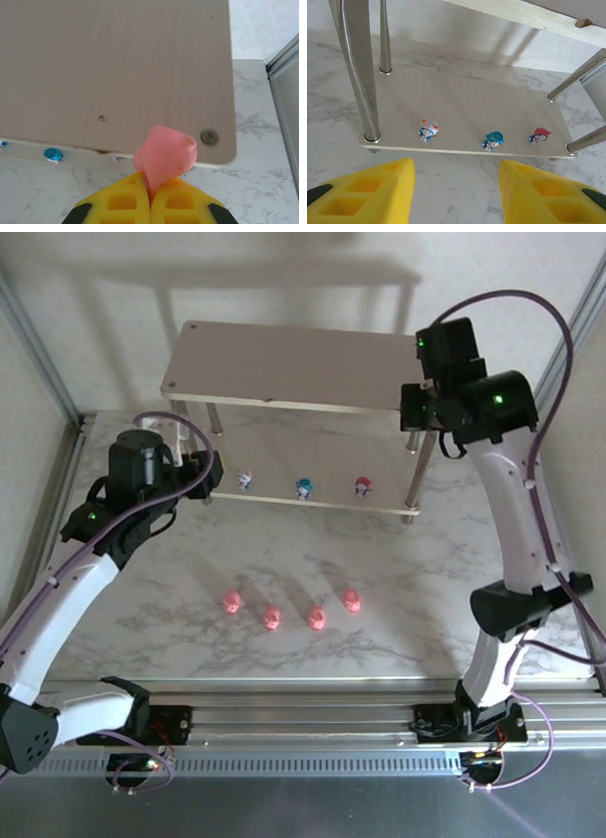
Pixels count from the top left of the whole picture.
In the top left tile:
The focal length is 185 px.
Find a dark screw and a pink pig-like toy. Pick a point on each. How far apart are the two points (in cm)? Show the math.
Dark screw: pixel (209, 136), depth ≈ 12.9 cm
Pink pig-like toy: pixel (166, 156), depth ≈ 8.5 cm
Gap in the image plane ≈ 3.5 cm
Depth gap = 12.9 − 8.5 = 4.4 cm
Straight-line distance = √(gap in the image plane² + depth gap²) = √(3.5² + 4.4²) = 5.6 cm
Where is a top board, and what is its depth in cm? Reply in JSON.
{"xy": [117, 70], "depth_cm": 14.9}
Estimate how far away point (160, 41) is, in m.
0.160
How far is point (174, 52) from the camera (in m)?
0.156
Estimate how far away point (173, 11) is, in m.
0.174
